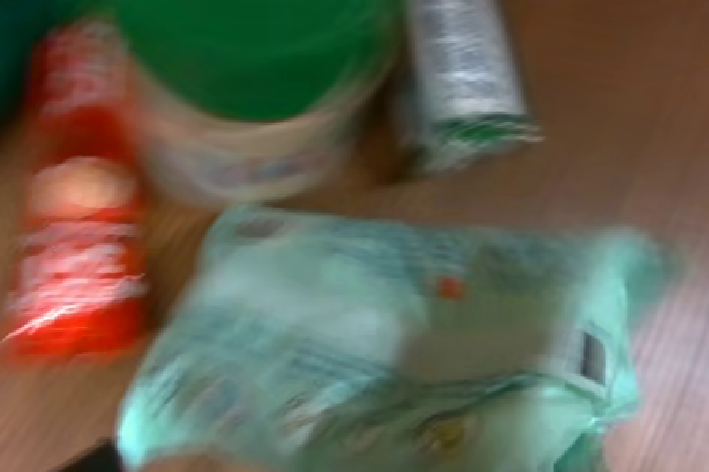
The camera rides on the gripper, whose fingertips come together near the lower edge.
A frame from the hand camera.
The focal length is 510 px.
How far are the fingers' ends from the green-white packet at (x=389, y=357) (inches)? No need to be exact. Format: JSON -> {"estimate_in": 2}
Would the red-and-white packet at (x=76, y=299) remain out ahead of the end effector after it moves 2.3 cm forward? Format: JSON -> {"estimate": true}
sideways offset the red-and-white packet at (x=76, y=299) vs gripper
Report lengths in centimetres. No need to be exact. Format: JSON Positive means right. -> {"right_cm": -7}
